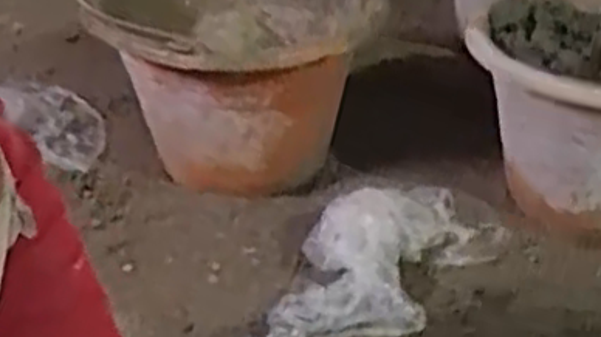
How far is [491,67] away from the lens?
0.801 meters

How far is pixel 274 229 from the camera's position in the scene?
855mm

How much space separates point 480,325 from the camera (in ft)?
2.485

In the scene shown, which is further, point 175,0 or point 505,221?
point 175,0

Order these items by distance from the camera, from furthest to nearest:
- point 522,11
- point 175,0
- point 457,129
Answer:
1. point 457,129
2. point 175,0
3. point 522,11

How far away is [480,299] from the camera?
774mm

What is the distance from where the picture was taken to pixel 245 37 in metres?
0.918

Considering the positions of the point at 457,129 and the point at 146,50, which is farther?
the point at 457,129

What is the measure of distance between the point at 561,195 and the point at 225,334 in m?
0.300

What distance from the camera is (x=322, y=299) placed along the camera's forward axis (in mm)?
765

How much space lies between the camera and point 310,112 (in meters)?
0.834

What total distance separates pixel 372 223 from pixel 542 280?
0.147m

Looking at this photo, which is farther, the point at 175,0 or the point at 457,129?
the point at 457,129

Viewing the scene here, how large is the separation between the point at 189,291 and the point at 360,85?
423 millimetres

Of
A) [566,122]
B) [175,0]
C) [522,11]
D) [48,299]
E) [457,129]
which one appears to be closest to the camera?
[48,299]

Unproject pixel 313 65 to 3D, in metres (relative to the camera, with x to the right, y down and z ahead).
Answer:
(0.011, -0.082, 0.803)

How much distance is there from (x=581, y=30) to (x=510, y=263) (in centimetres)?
24.4

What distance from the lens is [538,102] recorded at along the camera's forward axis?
777 millimetres

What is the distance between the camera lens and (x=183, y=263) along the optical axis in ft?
2.737

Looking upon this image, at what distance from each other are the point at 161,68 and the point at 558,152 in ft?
1.064

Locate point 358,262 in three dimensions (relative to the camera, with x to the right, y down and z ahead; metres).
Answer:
(0.045, 0.073, 0.776)

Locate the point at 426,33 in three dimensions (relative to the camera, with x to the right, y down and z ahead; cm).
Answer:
(14.6, -15.7, 116.0)

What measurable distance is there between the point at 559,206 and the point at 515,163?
5.3cm
